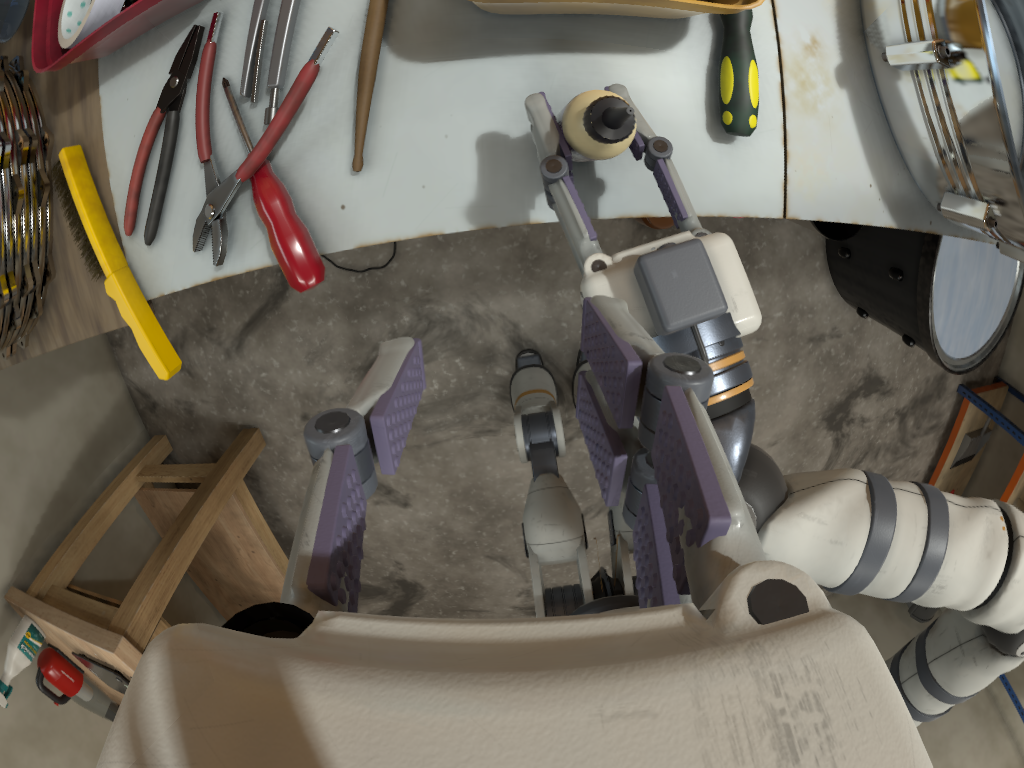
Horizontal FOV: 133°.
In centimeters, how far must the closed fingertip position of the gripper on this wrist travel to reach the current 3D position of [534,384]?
91.6

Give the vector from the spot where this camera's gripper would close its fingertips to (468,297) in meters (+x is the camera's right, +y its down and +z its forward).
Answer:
(-0.108, -0.220, 0.970)

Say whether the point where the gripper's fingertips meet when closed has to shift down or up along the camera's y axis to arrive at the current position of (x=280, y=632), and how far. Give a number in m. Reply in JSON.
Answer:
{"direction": "down", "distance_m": 0.034}

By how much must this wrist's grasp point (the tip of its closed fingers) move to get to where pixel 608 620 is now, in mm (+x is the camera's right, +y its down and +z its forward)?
(13, 25, -89)

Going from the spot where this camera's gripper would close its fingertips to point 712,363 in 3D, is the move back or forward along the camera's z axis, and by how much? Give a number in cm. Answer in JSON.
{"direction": "forward", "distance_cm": 5.7}

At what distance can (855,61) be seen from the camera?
0.222 meters

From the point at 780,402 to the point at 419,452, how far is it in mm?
1186

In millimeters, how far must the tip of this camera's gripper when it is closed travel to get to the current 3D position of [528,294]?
998

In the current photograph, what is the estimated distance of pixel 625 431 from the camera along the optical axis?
0.115 m

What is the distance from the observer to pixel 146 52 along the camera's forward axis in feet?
0.665

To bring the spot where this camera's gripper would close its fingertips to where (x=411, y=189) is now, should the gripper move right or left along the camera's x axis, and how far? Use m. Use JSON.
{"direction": "left", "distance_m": 0.068}

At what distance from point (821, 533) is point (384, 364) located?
0.670ft

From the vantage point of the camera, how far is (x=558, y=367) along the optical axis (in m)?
1.199

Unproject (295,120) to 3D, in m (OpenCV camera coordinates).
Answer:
(-0.158, -0.192, 0.254)

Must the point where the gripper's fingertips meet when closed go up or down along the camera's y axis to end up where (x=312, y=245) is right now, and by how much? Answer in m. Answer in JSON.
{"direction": "up", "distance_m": 0.101}

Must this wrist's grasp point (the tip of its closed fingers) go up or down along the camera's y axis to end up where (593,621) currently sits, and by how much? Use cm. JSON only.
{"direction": "down", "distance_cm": 2.5}

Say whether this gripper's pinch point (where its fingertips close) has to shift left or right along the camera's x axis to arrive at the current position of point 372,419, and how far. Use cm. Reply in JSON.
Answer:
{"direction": "left", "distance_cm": 3.0}

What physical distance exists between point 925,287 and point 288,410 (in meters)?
1.745

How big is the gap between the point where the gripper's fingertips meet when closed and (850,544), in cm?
18.3

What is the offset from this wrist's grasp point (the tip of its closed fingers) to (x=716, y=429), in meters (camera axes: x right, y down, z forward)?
(0.097, 0.020, 0.056)
